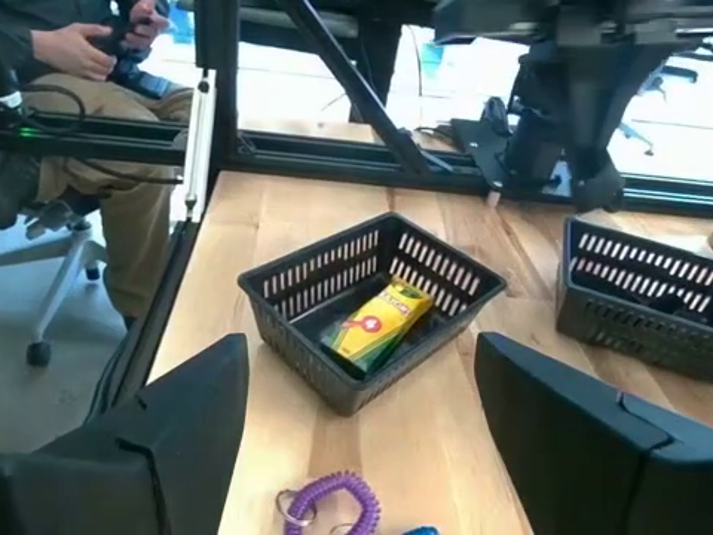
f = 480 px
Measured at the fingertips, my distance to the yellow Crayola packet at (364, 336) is 22.7 centimeters.
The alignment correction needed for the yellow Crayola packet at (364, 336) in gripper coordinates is 1.5 centimeters to the right and 10.7 centimeters down.
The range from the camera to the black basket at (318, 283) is 36.1 centimeters.
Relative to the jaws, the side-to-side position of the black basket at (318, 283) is 1.7 centimeters to the left.
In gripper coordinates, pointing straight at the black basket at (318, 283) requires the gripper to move down.
